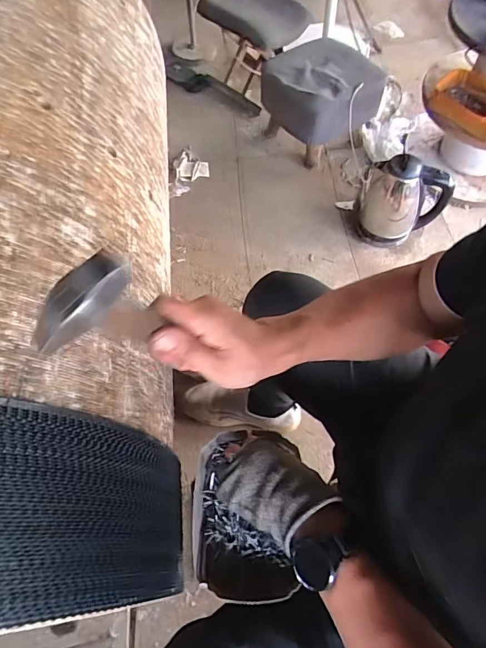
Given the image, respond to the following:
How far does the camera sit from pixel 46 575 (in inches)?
12.24

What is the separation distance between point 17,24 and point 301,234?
2.735 feet

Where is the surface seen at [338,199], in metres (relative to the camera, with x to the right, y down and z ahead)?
(0.291, -0.379, 1.299)

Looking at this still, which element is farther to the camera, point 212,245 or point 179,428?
point 212,245

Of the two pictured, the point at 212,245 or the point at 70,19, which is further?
the point at 212,245

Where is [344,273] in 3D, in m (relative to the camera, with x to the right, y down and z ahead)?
(0.279, -0.138, 1.171)

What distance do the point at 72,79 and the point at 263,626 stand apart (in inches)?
28.68

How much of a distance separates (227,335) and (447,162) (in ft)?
4.18

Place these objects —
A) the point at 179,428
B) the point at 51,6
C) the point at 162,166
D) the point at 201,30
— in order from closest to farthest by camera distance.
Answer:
the point at 51,6
the point at 162,166
the point at 179,428
the point at 201,30

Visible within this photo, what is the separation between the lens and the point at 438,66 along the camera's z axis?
3.976ft

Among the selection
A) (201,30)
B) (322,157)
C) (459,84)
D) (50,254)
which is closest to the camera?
(50,254)

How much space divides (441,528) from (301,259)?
37.46 inches

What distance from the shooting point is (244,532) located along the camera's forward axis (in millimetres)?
516

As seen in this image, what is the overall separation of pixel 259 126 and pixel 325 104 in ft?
1.15

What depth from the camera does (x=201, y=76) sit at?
1.56 m

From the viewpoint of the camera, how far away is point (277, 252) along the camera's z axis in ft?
3.95

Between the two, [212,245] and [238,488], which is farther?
[212,245]

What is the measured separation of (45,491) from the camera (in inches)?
13.16

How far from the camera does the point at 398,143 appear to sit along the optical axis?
53.92 inches

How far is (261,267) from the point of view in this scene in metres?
1.20

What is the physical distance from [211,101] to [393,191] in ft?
2.62

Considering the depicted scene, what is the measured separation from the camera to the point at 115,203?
1.805 ft

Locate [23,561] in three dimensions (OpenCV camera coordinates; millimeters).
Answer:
(-157, 169, 304)
